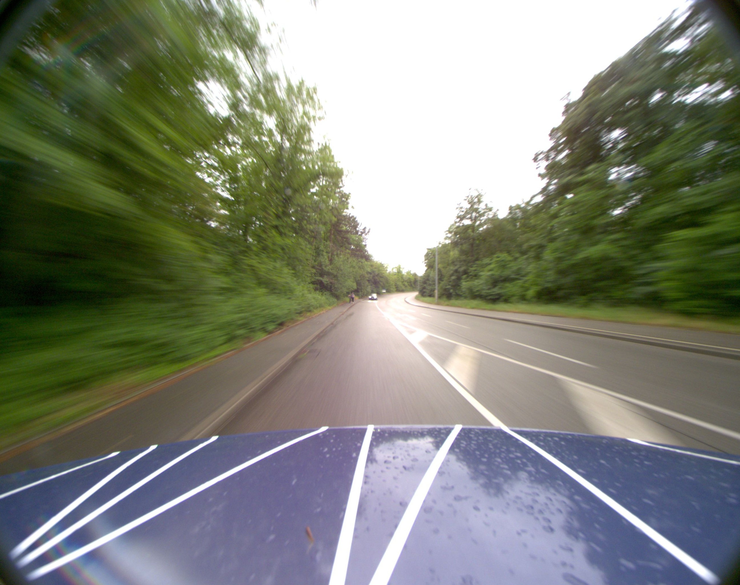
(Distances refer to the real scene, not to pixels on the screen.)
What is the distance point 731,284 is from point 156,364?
1530 cm

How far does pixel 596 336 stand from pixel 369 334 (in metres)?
7.68

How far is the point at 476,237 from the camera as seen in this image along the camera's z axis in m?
34.6

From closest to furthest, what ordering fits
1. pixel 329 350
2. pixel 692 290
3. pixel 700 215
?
1. pixel 329 350
2. pixel 692 290
3. pixel 700 215

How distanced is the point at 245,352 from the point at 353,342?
3.48 m

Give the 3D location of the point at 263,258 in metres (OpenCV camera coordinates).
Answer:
(-4.82, -1.66, 11.62)

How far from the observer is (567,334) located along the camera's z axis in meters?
9.40

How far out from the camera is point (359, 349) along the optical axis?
7736 millimetres

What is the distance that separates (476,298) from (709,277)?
1998cm

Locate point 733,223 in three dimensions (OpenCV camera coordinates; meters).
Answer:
(11.06, -2.19, 7.94)

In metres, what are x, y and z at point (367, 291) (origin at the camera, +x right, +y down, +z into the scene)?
(-1.05, -1.07, 70.97)

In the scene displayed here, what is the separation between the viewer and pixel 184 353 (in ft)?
15.7

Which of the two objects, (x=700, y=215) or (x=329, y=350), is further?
(x=700, y=215)

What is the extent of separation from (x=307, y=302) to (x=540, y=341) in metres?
10.9

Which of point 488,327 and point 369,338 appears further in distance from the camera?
point 488,327

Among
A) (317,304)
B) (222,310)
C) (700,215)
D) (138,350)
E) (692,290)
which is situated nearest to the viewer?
(138,350)

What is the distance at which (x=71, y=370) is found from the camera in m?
3.29

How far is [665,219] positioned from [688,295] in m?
3.65

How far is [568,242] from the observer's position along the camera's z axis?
56.8ft

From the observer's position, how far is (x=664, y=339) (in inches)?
307

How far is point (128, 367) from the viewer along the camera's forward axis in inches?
158

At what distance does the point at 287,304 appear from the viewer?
36.9ft

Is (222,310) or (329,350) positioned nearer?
(222,310)
